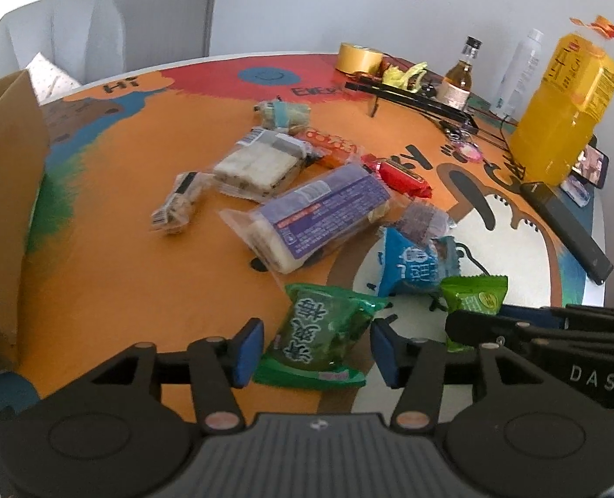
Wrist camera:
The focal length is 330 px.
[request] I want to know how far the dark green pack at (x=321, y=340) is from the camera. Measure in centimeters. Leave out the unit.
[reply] 13.8
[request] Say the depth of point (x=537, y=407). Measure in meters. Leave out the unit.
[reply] 0.053
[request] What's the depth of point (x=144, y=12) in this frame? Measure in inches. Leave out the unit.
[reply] 49.9
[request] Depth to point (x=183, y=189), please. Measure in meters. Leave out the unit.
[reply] 0.204
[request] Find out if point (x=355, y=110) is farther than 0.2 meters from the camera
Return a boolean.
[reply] true
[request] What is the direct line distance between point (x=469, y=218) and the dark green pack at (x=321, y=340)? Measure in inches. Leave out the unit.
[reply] 8.7
